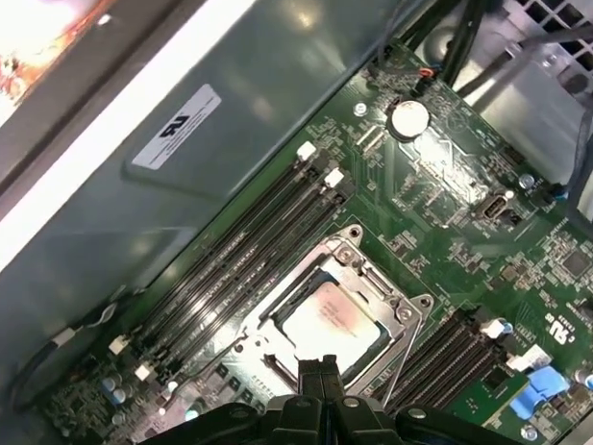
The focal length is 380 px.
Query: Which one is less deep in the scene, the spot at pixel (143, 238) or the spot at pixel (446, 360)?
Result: the spot at pixel (143, 238)
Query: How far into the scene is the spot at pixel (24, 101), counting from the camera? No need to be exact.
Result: 70 mm
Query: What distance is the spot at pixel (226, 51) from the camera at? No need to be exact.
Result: 97 mm
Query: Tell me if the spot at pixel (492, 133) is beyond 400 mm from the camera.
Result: nope
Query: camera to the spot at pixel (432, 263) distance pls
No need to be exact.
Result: 214 mm
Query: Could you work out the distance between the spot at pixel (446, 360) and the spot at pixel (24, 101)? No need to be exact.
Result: 216 mm
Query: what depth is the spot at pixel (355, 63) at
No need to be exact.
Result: 210 mm
